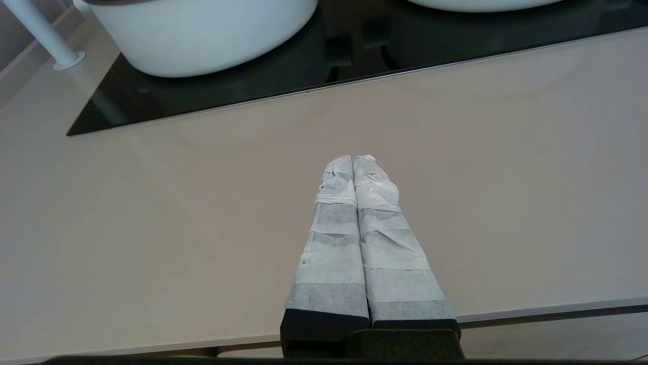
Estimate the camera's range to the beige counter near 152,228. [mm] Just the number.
285
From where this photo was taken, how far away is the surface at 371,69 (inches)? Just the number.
14
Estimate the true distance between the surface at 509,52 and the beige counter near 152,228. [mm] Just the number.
391
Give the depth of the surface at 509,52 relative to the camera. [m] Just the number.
0.34
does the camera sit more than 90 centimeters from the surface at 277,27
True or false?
False
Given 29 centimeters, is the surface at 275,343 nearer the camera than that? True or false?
True
